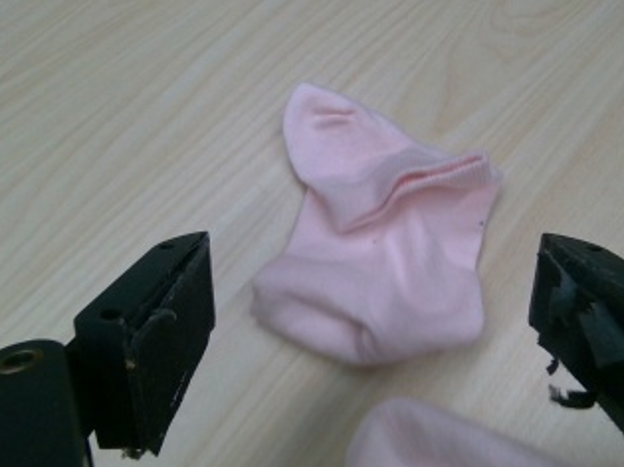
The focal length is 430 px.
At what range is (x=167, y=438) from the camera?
0.155m

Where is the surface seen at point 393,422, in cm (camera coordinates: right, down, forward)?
(2.9, 6.7, 15.1)

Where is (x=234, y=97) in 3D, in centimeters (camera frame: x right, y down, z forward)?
(-3.8, -6.7, 21.4)

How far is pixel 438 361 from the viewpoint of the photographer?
158 millimetres

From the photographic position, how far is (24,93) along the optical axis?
0.734 ft

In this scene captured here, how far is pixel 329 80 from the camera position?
21.5 centimetres

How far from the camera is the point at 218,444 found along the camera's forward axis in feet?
0.502

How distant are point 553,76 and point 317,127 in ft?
0.398

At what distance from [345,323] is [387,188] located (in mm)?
58

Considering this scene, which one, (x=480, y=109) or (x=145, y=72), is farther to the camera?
(x=145, y=72)

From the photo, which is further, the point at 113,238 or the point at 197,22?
the point at 197,22

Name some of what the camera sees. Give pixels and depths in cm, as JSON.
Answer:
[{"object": "folded pink sock", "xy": [383, 258], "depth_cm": 17.5}]

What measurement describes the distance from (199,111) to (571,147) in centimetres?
17.6

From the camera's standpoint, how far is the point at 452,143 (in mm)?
195

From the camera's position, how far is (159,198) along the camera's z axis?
19.4cm

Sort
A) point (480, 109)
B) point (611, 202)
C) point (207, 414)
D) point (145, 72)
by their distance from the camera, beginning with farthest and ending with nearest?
point (145, 72)
point (480, 109)
point (611, 202)
point (207, 414)

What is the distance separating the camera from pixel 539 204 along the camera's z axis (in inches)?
7.09

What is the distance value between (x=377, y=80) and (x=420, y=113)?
29mm
